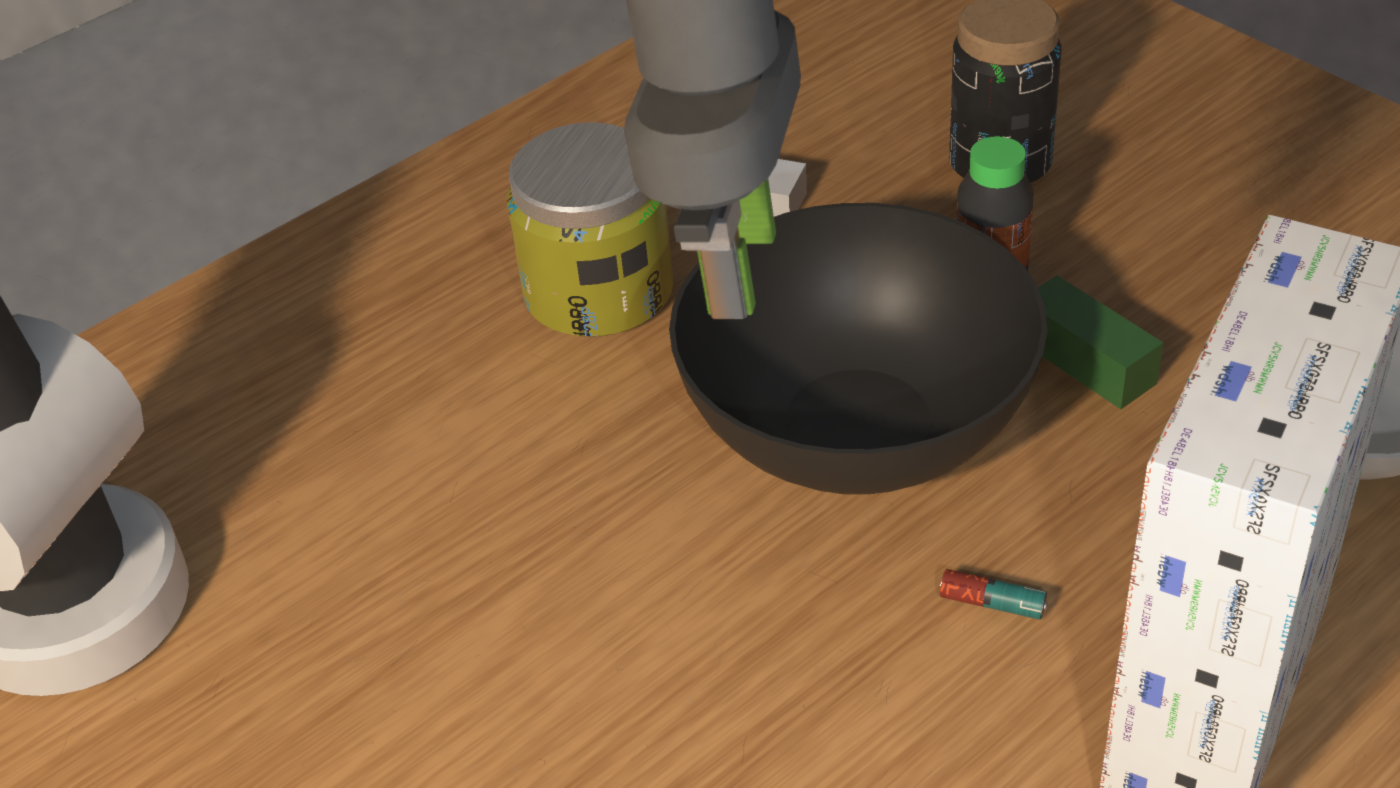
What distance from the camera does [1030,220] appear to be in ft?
3.413

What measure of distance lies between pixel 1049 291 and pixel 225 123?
1.879m

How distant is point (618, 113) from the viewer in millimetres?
1222

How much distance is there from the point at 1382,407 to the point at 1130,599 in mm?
332

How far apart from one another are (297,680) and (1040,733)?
1.168 ft

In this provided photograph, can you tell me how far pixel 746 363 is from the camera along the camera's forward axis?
3.317 ft

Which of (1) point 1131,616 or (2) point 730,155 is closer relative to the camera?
(2) point 730,155

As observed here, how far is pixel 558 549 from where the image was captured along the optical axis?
0.948m

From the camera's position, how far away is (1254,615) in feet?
2.260

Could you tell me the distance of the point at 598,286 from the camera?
3.379ft

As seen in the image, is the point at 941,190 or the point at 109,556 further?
the point at 941,190

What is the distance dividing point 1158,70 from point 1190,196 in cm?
13.4

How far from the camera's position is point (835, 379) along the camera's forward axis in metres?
1.019

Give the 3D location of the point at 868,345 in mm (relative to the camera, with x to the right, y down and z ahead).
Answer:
(94, -27, 1031)

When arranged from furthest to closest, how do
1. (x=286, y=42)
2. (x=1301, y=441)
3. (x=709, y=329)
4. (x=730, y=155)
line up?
1. (x=286, y=42)
2. (x=709, y=329)
3. (x=1301, y=441)
4. (x=730, y=155)

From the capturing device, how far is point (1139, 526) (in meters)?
0.687

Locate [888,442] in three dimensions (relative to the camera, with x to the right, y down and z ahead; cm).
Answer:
(10.0, 2.6, 98.2)
